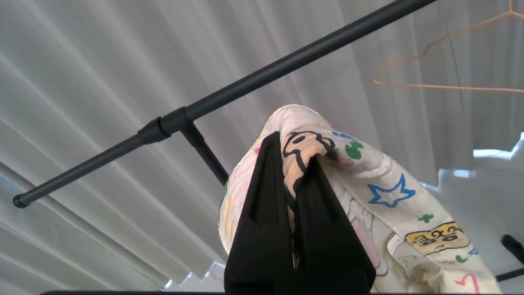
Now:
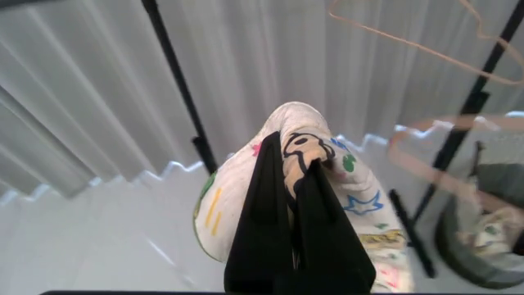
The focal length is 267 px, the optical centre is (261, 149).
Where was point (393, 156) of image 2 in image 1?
[483, 189]
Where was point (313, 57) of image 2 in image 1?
[355, 111]
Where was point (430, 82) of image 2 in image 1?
[498, 97]
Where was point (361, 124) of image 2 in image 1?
[430, 161]
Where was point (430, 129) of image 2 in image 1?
[516, 145]
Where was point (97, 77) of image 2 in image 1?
[154, 187]
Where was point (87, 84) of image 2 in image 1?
[146, 196]
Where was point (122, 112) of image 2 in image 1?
[181, 212]
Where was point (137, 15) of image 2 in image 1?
hidden
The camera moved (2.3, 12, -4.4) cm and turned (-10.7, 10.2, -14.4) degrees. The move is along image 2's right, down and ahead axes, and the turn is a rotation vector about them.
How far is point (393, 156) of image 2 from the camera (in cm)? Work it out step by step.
In image 1: (483, 189)
Lens distortion: small
Without the rotation = (483, 189) rotated by (10.7, -10.2, 14.4) degrees = (400, 179)
Parallax in y = 179 - 156 = 23 px
Pixels from centre = 179 - 149 = 30 px
Depth = (focal length * move down - pixels from centre * move ahead) / parallax = (267 * 12 - 30 * (-4.4)) / 23 = (3204 - (-132)) / 23 = 3336 / 23 = 145.0 cm
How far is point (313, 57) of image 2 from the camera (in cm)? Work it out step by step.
In image 1: (355, 111)
Lens distortion: small
Without the rotation = (355, 111) rotated by (10.7, -10.2, 14.4) degrees = (319, 81)
Parallax in y = 81 - 57 = 24 px
Pixels from centre = 81 - 149 = -68 px
Depth = (focal length * move down - pixels from centre * move ahead) / parallax = (267 * 12 - (-68) * (-4.4)) / 24 = (3204 - 299.2) / 24 = 2904.8 / 24 = 121.0 cm
